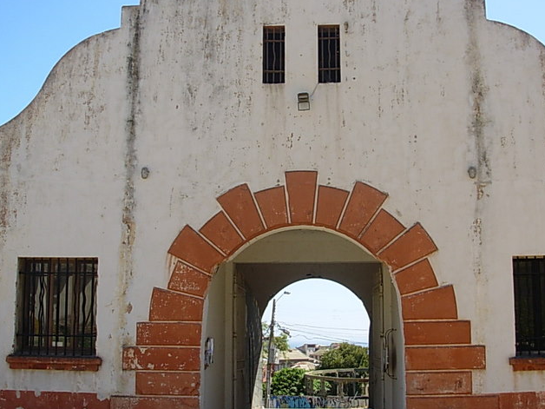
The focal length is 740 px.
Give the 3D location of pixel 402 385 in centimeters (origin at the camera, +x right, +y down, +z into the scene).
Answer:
(165, 230, 933)

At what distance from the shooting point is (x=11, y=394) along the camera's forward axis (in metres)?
9.36

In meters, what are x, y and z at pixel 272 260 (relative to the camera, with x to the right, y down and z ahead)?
(-0.01, 0.87, 11.53)

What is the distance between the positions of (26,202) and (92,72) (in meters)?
1.90

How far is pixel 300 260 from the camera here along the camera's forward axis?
452 inches

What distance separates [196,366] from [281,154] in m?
2.81

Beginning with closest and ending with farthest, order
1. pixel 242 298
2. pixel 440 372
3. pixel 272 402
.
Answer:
pixel 440 372 < pixel 242 298 < pixel 272 402

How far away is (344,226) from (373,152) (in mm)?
991

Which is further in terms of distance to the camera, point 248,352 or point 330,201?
point 248,352

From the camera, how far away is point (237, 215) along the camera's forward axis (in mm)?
9203

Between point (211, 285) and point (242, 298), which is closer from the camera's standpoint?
point (211, 285)

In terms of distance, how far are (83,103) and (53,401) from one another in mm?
3795

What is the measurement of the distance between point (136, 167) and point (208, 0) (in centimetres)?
237

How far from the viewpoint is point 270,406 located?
22668 millimetres

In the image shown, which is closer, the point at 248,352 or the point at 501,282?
the point at 501,282

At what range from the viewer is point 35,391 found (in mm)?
9317

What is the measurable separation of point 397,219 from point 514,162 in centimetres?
163

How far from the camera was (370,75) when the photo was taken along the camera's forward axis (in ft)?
30.4

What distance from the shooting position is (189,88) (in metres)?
9.52

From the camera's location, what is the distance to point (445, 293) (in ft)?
29.0

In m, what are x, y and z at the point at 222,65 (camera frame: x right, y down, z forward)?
(-0.64, -1.79, 9.50)

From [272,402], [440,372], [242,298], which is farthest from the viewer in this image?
[272,402]

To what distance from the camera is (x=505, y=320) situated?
8.80 m
